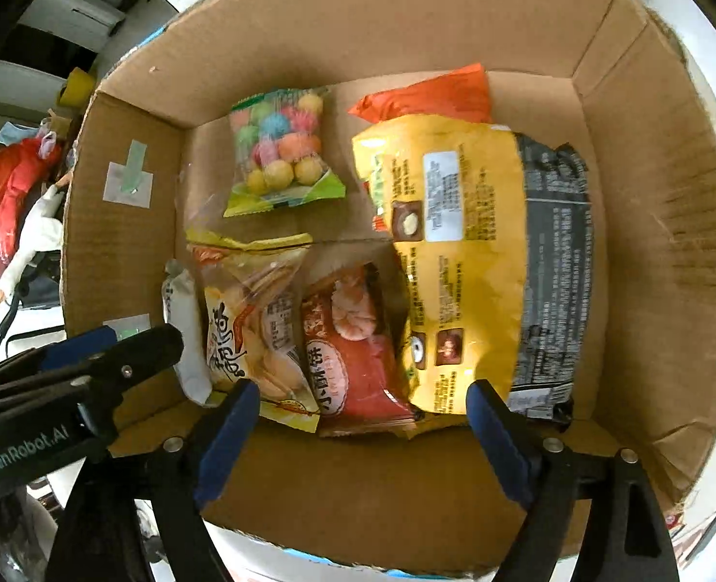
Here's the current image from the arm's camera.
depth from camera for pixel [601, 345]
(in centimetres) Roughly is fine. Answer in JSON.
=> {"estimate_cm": 14}
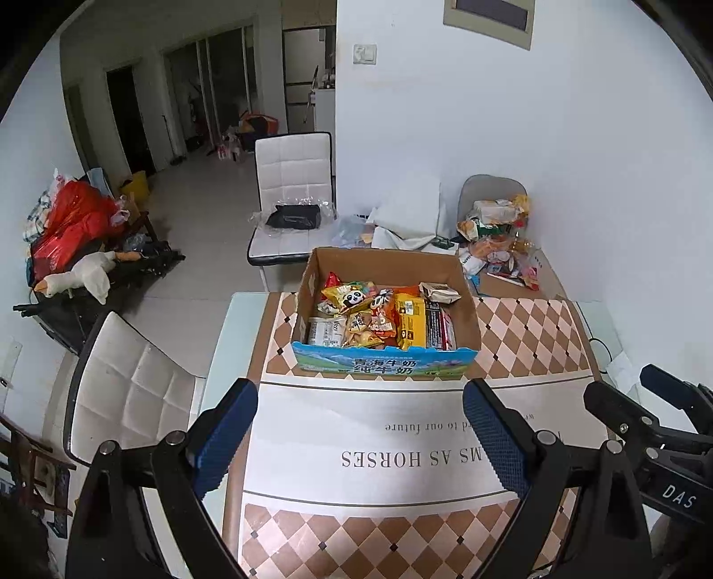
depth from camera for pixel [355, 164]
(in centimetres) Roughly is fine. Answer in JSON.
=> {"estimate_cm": 111}
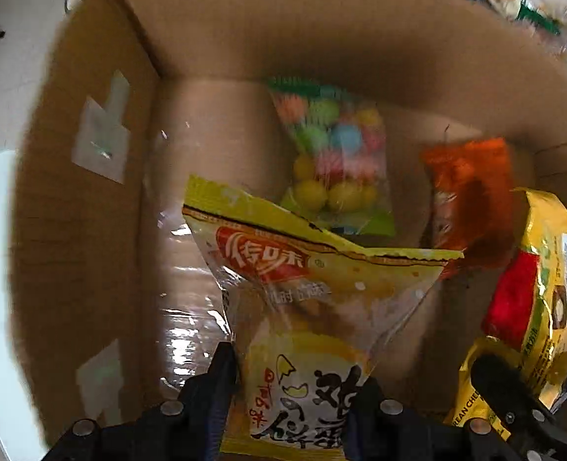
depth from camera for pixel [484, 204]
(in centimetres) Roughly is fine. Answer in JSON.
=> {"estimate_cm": 15}
